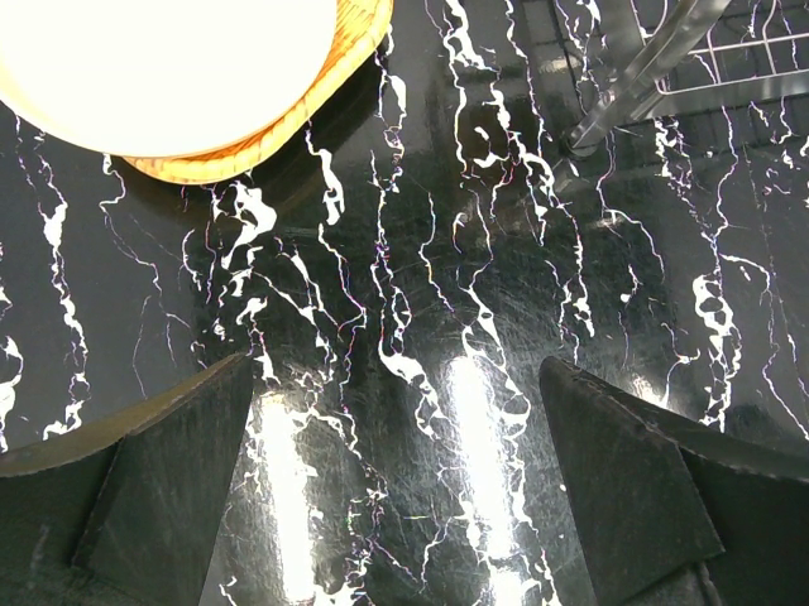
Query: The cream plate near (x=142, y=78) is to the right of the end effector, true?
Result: No
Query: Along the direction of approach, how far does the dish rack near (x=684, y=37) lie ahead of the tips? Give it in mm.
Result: 158 mm
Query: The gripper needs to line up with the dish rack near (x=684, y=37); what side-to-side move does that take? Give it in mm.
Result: 128 mm to the right
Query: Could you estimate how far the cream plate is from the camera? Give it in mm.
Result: 282 mm
